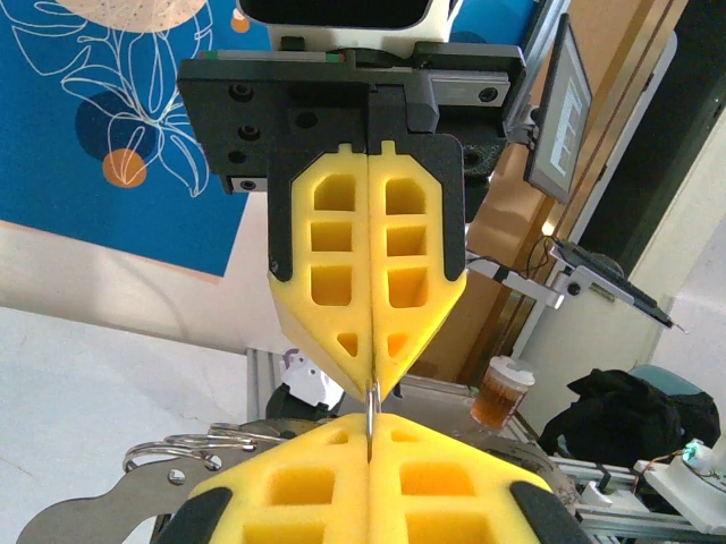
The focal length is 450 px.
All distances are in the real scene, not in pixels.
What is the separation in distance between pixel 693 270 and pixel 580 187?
1.277 meters

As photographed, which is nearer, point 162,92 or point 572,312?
point 162,92

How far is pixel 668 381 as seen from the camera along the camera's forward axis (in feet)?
5.710

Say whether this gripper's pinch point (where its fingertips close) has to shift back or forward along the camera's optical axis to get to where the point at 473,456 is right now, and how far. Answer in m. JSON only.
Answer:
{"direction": "back", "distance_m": 0.022}

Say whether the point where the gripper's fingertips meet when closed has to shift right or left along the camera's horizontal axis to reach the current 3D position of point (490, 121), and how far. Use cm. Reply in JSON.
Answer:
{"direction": "right", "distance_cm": 4.2}

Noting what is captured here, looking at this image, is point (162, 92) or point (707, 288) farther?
point (707, 288)

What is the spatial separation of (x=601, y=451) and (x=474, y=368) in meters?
0.705

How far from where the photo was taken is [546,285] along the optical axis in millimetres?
814

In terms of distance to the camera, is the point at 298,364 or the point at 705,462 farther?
the point at 705,462

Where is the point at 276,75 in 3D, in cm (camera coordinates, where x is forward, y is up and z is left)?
(12.2, 5.4, 2.4)

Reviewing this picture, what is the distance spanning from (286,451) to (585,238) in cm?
272.3

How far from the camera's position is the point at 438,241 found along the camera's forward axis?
114 millimetres

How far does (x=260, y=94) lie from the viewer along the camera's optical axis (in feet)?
0.408

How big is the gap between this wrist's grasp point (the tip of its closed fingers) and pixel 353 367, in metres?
0.018

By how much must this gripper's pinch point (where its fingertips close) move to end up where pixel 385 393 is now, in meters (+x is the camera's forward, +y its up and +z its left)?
(0.014, 0.005, -0.004)

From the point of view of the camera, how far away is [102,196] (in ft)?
2.264

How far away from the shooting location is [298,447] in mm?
76

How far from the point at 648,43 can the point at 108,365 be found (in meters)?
1.263

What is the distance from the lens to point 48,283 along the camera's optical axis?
71.2 cm

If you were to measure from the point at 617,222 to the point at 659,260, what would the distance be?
307 mm

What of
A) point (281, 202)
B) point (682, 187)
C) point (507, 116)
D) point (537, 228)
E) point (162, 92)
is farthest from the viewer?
point (682, 187)

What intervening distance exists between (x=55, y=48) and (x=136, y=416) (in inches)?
20.44

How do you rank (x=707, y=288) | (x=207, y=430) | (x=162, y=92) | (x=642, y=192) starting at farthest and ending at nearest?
(x=642, y=192), (x=707, y=288), (x=162, y=92), (x=207, y=430)

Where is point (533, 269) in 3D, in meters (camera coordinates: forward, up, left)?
(0.911, 0.004, -0.348)

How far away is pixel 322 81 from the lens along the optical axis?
0.122m

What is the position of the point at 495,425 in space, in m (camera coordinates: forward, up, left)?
(0.867, -0.301, -0.256)

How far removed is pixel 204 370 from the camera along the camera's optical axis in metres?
0.723
